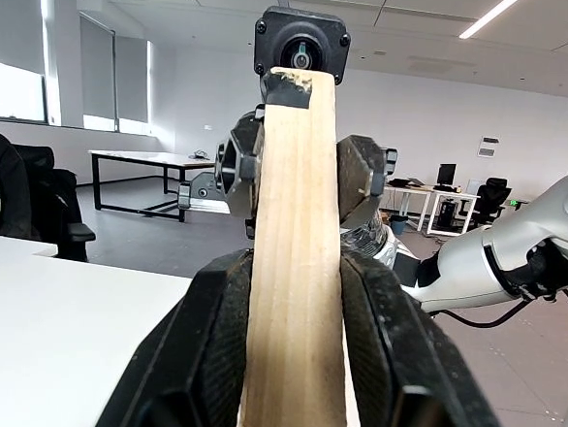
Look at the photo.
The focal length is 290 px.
**Question:** Estimate the camera's range to pixel x=310, y=127.
[A] 4.6in
[B] 3.1in
**Answer:** [A]

**Question:** Estimate the camera's range to pixel x=18, y=293.
[A] 44.1in
[B] 9.2in
[C] 20.1in
[D] 4.2in
**Answer:** [C]

**Question:** Estimate the camera's range to pixel x=341, y=48.
[A] 15.4in
[B] 7.0in
[C] 3.2in
**Answer:** [B]

**Question:** Estimate the camera's range to pixel x=9, y=381.
[A] 7.1in
[B] 2.0in
[C] 3.8in
[D] 13.1in
**Answer:** [D]

